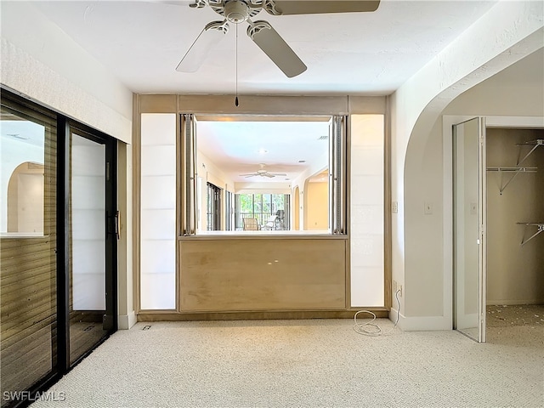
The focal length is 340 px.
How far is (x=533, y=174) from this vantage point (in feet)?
13.7

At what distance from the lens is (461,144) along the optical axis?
324 cm

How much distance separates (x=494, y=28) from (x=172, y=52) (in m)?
2.14

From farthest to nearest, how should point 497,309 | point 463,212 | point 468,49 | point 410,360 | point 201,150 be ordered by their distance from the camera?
point 201,150
point 497,309
point 463,212
point 410,360
point 468,49

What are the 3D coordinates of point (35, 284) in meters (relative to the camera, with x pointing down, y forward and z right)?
(0.53, 2.23, -1.57)

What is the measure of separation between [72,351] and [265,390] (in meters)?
1.58

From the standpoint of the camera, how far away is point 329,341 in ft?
10.00

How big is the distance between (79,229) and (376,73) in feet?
9.48

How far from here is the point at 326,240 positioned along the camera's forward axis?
145 inches

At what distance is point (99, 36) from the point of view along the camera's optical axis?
230 centimetres

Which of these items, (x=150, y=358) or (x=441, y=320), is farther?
(x=441, y=320)

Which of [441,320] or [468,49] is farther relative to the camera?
[441,320]

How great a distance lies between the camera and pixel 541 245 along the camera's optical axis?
418 centimetres

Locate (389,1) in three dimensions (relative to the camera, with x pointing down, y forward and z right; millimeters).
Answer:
(-1140, 1892, 662)

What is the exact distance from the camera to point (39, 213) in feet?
7.51

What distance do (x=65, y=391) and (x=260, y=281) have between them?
6.32 feet

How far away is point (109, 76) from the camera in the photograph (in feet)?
9.68

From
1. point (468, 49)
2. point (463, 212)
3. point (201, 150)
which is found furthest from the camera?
point (201, 150)

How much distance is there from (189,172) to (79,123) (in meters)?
1.20

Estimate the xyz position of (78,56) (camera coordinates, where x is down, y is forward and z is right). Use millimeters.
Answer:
(-1081, 2467, -1418)

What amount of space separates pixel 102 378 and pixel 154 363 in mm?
367

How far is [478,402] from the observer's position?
2092 mm

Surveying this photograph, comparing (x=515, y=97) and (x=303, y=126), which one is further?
(x=303, y=126)
